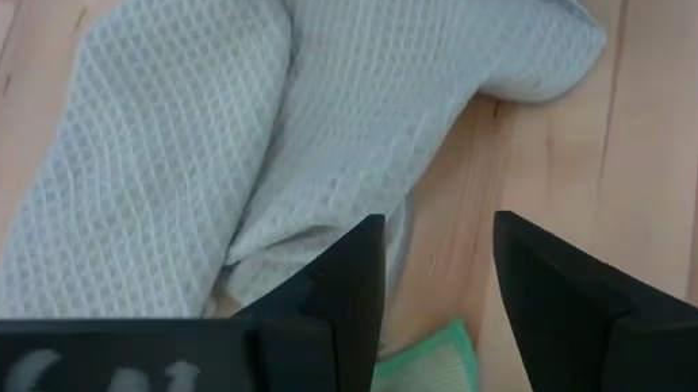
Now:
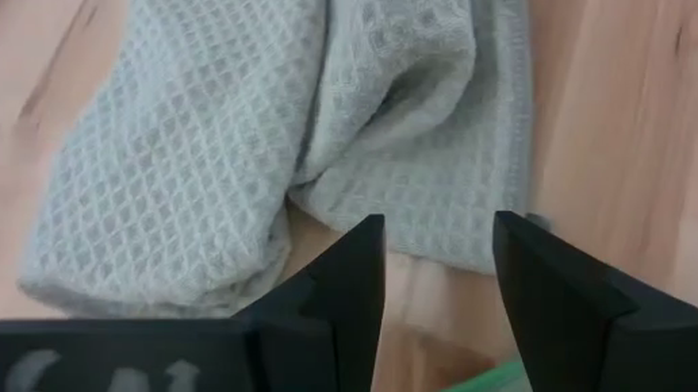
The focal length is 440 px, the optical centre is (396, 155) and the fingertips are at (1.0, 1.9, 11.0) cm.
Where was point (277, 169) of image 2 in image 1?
[217, 250]
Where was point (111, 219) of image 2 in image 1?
[73, 284]
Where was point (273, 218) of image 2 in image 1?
[210, 289]
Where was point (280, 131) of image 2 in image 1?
[224, 218]
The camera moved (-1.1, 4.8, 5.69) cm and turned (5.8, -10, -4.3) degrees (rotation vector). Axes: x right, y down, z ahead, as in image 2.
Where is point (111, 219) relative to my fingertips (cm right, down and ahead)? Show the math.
Same point in image 1: (73, 284)
Lens distortion: small
Corrected for the turn = (73, 284) rotated by (-5.8, 10, 4.3) degrees = (162, 297)
Disparity in y = 297 - 219 = 78 px
Pixels from centre = 297 - 155 = 142 px
Depth = (focal length * move down - pixels from centre * move ahead) / disparity = (440 * 4.8 - 142 * 5.69) / 78 = (2112 - 807.98) / 78 = 1304.02 / 78 = 16.7 cm
Right of the camera = (x - centre x) * depth / focal length = (111 - 396) * 16.7 / 440 = -10.8 cm
Down from the camera = (y - centre y) * depth / focal length = (219 - 155) * 16.7 / 440 = 2.4 cm
From the fingertips = (right, down, depth) - fingertips = (-10.8, 2.4, 16.7) - (1.0, 1.9, 11.0) = (-11.8, 0.5, 5.7) cm
Is that point where the fingertips would close? no
